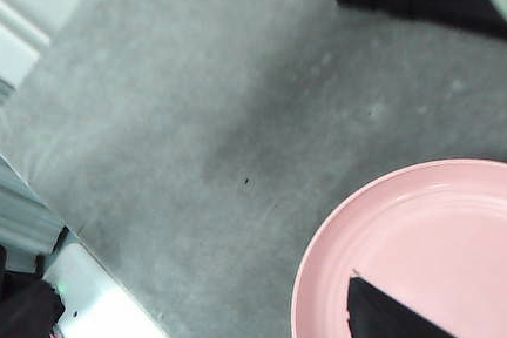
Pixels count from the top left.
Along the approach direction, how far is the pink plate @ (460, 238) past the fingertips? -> Around 20.7 centimetres forward.
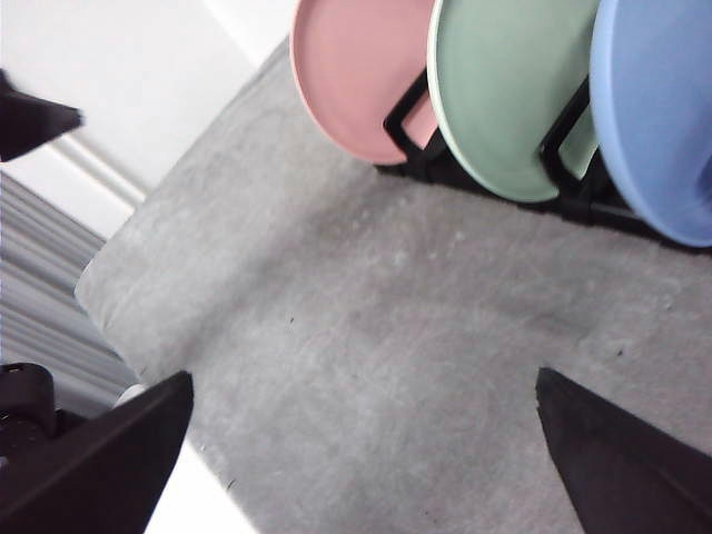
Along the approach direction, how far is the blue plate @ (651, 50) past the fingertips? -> Around 20.0 centimetres forward.
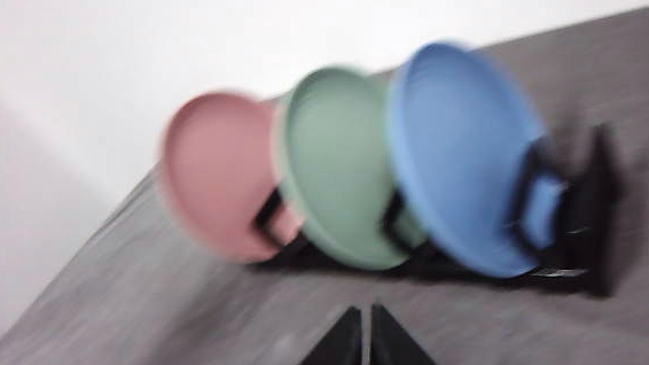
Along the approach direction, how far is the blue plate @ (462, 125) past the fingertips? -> Around 33.3 centimetres forward.
